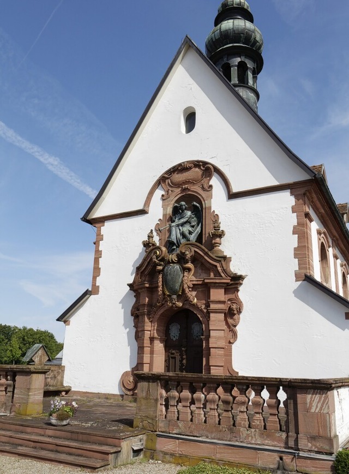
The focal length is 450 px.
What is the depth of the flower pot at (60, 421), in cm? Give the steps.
Endpoints: (49, 420), (69, 422)
Real span: about 36.4 cm
Apparent span = sqrt((69 - 49)^2 + (422 - 420)^2) = 20 px
Depth = focal length * real span / apparent span = 450 * 36.4 / 20 = 819.0 cm
